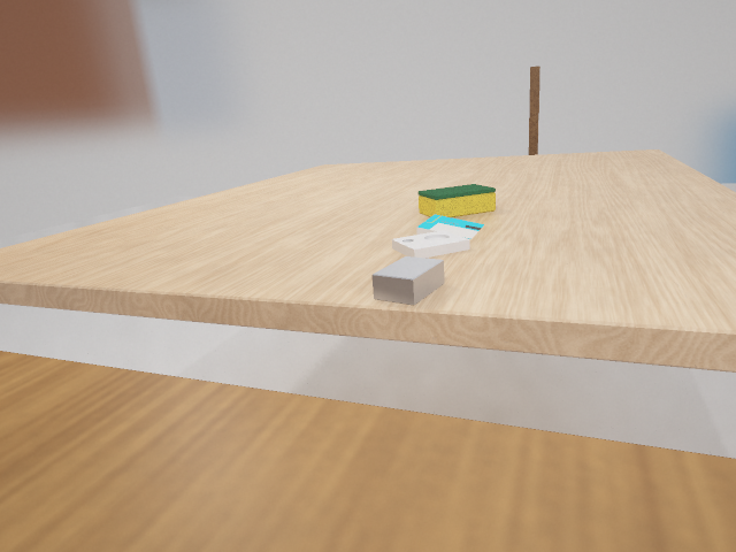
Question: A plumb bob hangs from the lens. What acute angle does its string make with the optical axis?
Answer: 72°

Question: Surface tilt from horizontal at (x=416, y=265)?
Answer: 0°

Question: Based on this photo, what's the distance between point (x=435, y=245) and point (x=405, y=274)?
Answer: 0.14 m

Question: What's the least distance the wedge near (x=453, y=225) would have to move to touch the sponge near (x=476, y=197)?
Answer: 0.03 m

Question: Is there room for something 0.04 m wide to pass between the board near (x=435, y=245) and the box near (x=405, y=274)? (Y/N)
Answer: Y

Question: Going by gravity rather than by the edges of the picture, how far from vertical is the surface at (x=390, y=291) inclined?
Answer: 0°

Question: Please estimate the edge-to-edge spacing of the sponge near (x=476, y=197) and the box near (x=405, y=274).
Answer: 0.27 m

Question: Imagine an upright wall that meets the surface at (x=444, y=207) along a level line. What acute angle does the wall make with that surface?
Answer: 0°

